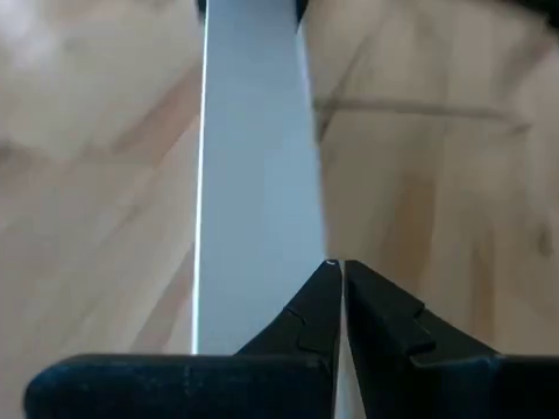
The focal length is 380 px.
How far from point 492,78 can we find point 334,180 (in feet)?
0.850

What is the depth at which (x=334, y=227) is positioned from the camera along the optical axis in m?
0.239

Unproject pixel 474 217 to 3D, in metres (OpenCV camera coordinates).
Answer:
(0.143, 0.005, 0.266)

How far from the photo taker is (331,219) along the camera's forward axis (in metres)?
0.242

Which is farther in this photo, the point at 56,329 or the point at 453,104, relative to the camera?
the point at 453,104

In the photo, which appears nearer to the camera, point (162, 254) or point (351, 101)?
point (162, 254)

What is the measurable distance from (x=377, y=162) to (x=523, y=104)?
21.2cm

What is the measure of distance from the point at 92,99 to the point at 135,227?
11.1 cm

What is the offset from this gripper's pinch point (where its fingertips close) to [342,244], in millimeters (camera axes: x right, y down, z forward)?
(22, 2, 124)

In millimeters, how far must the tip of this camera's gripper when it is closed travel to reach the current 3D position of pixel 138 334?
120

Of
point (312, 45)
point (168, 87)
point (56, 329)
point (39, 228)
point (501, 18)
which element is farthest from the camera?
point (501, 18)

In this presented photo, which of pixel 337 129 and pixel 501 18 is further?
pixel 501 18

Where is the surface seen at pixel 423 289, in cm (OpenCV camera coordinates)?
(8.8, 4.9, 22.4)

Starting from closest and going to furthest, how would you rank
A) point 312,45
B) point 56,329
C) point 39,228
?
point 56,329 → point 39,228 → point 312,45

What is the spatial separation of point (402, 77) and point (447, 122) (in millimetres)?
65

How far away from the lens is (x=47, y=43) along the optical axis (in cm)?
29.3

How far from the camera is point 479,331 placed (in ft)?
0.700

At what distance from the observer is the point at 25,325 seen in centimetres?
17.9

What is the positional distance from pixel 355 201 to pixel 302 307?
0.189 meters

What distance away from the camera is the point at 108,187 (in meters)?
0.229

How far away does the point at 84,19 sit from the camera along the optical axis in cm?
31.9

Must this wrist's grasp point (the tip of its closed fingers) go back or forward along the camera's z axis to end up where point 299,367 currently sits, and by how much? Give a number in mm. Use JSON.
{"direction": "back", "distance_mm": 75}

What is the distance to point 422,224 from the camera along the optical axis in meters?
0.254

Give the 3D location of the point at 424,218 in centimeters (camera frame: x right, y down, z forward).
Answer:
(10.1, 0.6, 25.7)

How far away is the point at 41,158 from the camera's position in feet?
0.763

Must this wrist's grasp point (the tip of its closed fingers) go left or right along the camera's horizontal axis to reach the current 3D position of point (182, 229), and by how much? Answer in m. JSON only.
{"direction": "left", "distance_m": 0.073}

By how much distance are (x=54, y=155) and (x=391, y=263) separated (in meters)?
0.216
